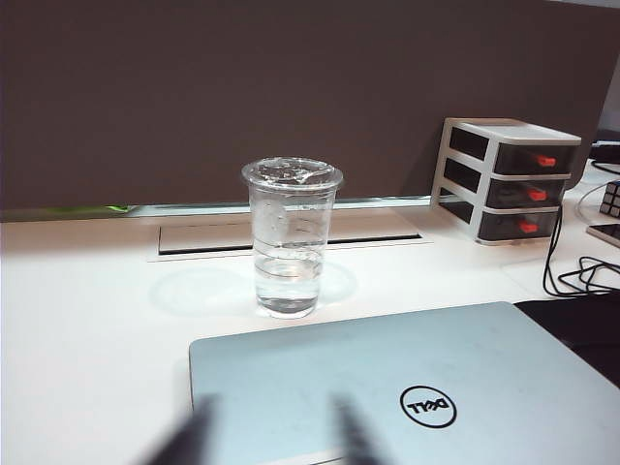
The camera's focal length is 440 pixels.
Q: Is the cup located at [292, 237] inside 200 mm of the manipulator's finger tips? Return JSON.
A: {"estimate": false}
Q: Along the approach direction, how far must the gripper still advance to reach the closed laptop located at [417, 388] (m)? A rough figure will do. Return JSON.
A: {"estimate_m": 0.17}
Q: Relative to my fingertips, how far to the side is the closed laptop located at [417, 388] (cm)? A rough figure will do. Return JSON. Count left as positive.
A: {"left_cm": -8}
